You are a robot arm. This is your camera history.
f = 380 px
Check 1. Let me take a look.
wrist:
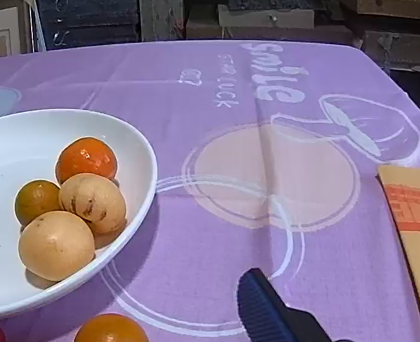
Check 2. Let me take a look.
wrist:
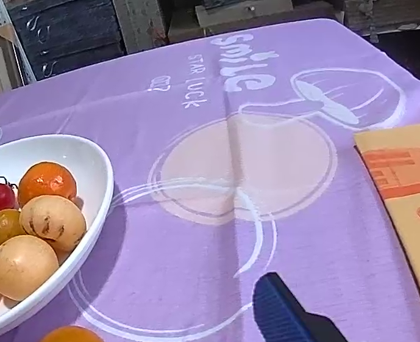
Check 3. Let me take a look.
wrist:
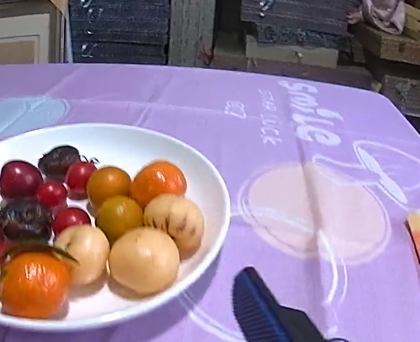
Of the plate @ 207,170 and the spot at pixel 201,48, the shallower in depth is the plate @ 207,170.
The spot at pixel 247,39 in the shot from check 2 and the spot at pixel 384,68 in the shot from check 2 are 0.254 m apart.
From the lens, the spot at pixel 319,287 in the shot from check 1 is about 0.234 m away.
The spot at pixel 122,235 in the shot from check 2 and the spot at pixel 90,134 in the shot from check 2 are 0.192 m apart.
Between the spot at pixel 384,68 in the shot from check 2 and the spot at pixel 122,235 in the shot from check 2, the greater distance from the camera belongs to the spot at pixel 384,68 in the shot from check 2.
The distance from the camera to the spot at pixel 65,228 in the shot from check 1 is 0.207 m.
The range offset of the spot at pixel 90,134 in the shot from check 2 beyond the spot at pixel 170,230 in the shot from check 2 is 0.153 m.
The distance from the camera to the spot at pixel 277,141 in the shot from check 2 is 0.338 m.
